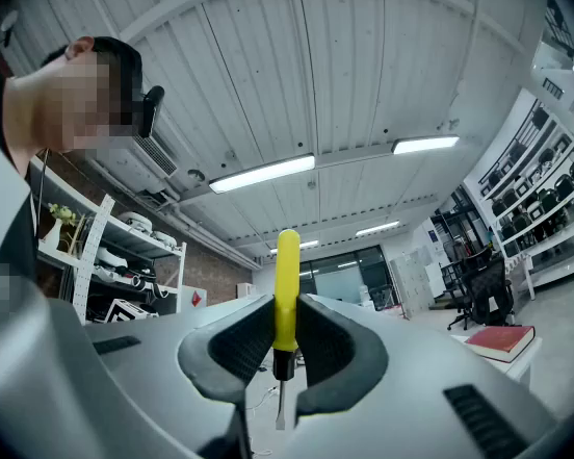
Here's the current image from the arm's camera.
Q: Is pixel x=235, y=153 at less than 4m from the camera? Answer yes or no.
A: yes
Q: If I'm looking through this camera, how far away is the ceiling located at x=294, y=82? Use meters. Number only.
A: 1.16
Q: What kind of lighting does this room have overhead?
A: Bright white tube-style ceiling lights
Q: Where along the depth axis is pixel x=244, y=135, counting from the camera? Use meters. Number only.
A: 1.62
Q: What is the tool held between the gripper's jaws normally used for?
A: Turning screws
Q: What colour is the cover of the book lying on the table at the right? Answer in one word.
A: Red
